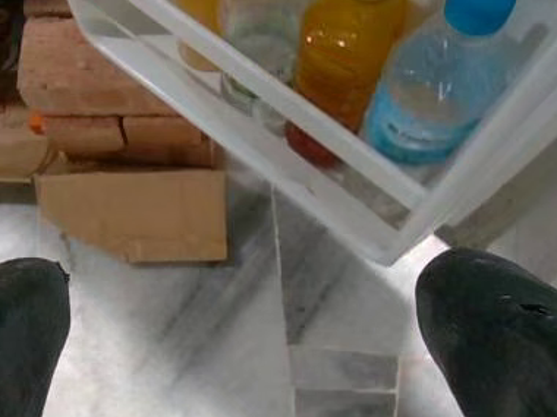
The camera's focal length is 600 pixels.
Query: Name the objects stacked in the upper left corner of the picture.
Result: They are reddish-brown bricks.
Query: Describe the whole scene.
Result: A white shelf holding several bottles, some with orange or yellow contents, extends over a grey and white marble-look floor. Reddish-brown bricks and a piece of brown cardboard are on the left. Two dark gripper fingers show at the lower left and right edges.
Query: Is the door shelf @ 226,111 nearer to the point the photo was taken from than the marble floor @ 169,347?
Result: Yes
Query: Compared with pixel 59,277, is pixel 368,401 closer to the camera?
Result: No
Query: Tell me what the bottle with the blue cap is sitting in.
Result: The bottle with the blue cap is sitting in a white shelf with a raised rail, next to other bottles.
